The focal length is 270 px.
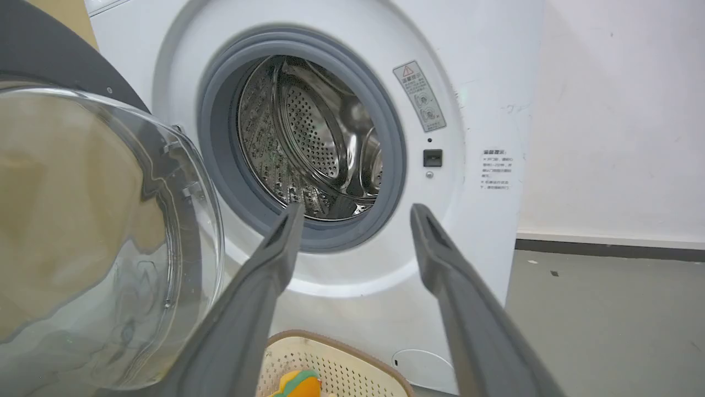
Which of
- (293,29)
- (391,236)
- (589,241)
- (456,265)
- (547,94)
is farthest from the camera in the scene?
(589,241)

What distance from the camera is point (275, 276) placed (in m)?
0.082

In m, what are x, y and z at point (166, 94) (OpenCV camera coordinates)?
(-0.294, -0.163, 0.421)

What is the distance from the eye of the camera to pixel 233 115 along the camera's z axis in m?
0.462

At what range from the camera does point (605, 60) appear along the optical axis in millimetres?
598

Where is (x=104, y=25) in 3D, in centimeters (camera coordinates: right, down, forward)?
(-38.3, -26.5, 39.6)

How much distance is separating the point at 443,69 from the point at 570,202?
0.726 meters

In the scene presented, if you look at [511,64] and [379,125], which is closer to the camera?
[511,64]

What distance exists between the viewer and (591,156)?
0.688 meters

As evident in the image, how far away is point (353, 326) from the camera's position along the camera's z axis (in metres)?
0.489

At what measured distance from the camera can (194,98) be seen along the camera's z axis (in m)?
0.412

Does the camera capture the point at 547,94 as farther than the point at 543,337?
Yes

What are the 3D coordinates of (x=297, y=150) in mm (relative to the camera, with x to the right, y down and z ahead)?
(-156, -131, 776)

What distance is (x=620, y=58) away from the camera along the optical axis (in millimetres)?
587

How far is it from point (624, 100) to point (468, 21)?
2.178 feet

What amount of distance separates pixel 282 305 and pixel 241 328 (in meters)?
0.512

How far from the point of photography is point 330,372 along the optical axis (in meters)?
0.515

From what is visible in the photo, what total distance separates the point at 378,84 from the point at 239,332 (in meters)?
0.305

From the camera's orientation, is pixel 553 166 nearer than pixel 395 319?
No

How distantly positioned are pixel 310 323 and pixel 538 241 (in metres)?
0.733

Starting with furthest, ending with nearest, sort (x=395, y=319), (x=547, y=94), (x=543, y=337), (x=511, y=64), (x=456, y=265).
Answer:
(x=547, y=94) → (x=543, y=337) → (x=395, y=319) → (x=511, y=64) → (x=456, y=265)

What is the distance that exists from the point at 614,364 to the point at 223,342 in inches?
31.19

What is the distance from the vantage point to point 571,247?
79.6 cm
